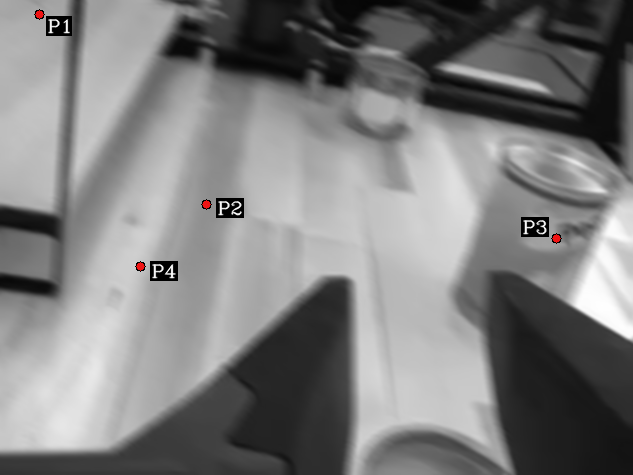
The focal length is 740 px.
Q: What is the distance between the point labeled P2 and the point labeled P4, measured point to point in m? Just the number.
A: 0.085
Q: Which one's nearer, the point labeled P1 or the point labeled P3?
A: point labeled P3
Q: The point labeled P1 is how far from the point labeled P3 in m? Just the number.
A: 0.434
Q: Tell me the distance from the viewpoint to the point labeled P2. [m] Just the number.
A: 0.483
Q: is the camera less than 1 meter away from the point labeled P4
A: Yes
